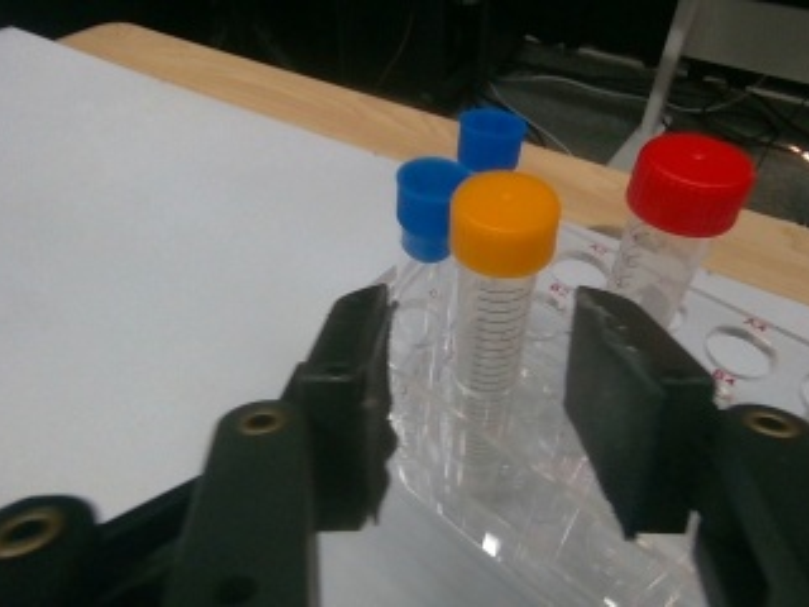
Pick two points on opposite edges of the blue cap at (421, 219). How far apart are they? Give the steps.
Real size: about 2.3 cm
Edges: (412, 256), (437, 158)
Size in the image = sqrt((437 - 412)^2 + (256 - 158)^2) = 101 px
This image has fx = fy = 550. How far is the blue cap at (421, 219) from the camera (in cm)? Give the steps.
Depth = focal length * real size / size in the image = 550 * 2.3 / 101 = 12.5 cm
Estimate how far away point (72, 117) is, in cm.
37.3
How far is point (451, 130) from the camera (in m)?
0.405
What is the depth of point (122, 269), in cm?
26.8
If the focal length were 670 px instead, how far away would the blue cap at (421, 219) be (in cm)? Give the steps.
Depth = focal length * real size / size in the image = 670 * 2.3 / 101 = 15.3 cm
